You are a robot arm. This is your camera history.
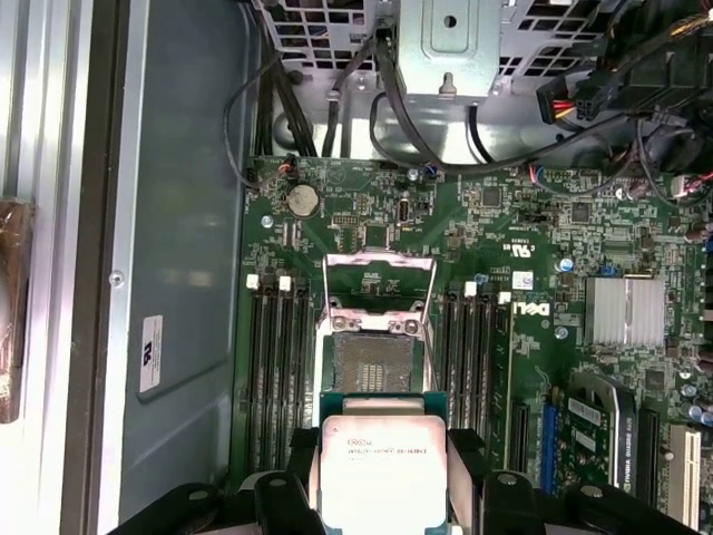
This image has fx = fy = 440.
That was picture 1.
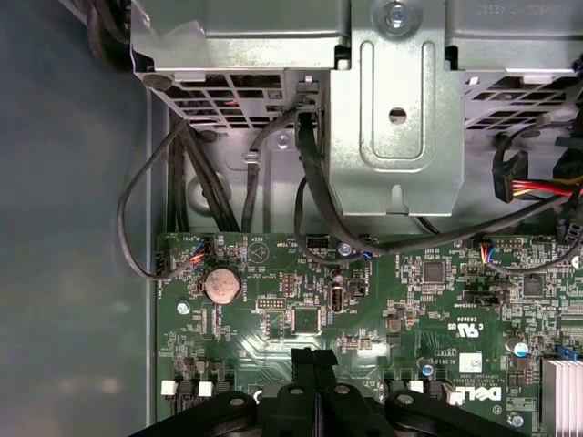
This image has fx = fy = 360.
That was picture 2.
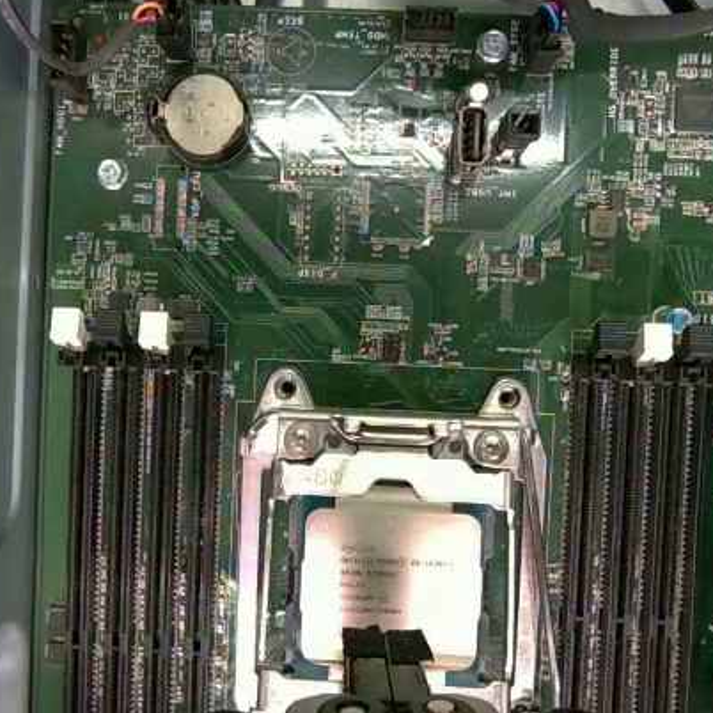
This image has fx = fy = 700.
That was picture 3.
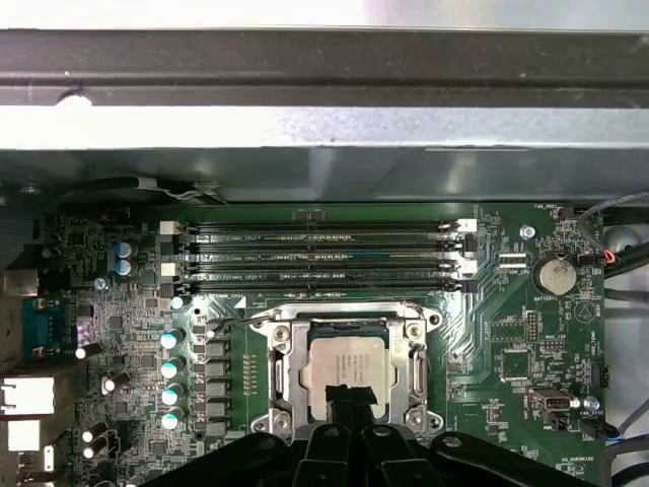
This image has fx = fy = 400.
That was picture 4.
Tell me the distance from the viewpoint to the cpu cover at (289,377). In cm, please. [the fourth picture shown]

Around 20.5 cm.

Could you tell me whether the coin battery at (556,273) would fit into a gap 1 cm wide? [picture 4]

no

